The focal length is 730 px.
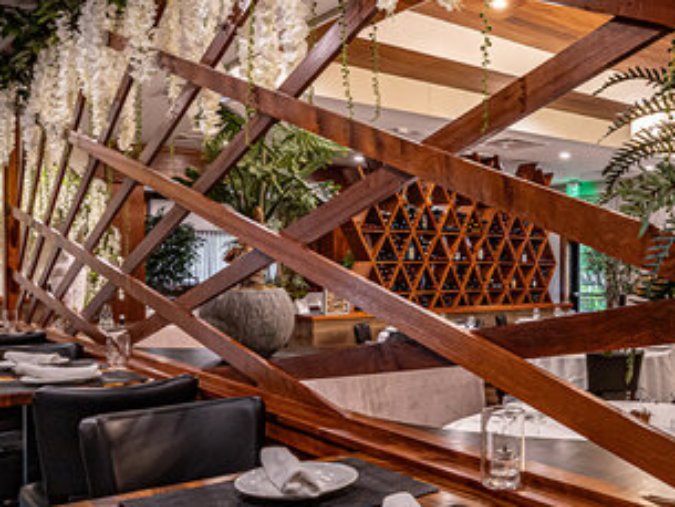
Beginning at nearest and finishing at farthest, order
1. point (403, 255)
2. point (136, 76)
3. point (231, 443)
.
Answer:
point (231, 443) < point (136, 76) < point (403, 255)

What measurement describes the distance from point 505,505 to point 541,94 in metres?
0.87

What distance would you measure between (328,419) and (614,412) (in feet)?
3.70

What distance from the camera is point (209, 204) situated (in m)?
2.89

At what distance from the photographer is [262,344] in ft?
10.1

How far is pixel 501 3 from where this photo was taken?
4.56 meters

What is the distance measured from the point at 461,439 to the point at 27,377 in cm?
224

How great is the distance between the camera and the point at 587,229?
1.31 m

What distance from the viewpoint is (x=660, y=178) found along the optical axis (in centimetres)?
113

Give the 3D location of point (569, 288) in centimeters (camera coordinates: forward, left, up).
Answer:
(1204, -407, -61)

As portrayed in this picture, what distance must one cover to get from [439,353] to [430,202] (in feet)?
23.9

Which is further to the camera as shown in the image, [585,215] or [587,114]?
[587,114]

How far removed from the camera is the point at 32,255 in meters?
6.67

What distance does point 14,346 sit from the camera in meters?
4.74

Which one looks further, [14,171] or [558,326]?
[14,171]

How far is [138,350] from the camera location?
4029 mm

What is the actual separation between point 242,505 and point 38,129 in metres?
5.25

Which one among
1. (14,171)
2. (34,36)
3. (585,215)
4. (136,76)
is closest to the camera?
(585,215)

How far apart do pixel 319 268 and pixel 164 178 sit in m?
1.25

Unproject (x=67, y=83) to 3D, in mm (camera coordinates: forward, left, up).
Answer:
(4771, 1489, 974)

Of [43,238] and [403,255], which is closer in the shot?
[43,238]

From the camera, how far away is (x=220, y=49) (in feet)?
9.96

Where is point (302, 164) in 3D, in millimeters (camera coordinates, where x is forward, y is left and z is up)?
(3170, 111, 362)
